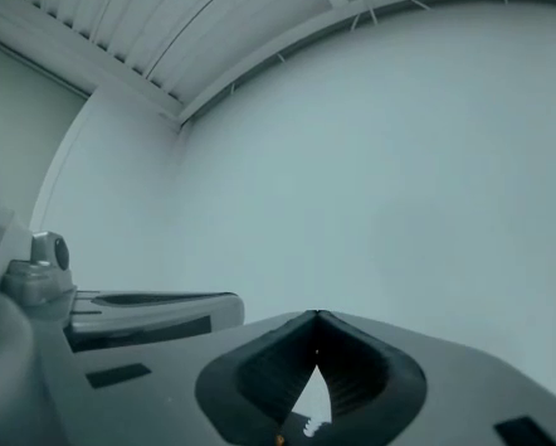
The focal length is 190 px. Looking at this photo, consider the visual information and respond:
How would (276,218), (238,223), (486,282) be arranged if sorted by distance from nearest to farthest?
(486,282)
(276,218)
(238,223)

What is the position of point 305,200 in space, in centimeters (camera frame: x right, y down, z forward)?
(10.2, -8.5, 72.3)

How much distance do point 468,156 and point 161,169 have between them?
225.7 centimetres

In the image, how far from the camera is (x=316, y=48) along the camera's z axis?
40.78 inches

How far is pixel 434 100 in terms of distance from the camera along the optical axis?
47.2 cm

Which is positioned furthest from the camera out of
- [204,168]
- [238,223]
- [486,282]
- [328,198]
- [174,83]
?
[174,83]

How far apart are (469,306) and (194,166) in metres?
1.775

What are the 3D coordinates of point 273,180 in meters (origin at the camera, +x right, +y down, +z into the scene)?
(-0.023, -0.191, 0.862)

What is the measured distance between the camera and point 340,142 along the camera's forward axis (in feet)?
2.269

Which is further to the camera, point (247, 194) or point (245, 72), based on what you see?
point (245, 72)

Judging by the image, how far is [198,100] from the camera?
1.660 m

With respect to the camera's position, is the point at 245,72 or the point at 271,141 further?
the point at 245,72

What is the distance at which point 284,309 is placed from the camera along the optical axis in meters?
0.655

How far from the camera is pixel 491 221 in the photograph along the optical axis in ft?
1.011

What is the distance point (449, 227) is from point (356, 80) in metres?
0.806

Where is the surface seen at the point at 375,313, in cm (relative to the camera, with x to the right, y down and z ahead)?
(26.5, 26.2, 46.3)

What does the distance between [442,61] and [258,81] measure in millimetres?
1300

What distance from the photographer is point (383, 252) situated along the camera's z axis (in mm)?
495

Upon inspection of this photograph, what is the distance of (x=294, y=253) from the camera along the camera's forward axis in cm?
68.9

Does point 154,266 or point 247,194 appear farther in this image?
point 154,266

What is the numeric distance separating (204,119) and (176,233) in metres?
1.159

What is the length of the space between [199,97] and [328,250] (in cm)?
189.8

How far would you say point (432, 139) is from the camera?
46.2 cm
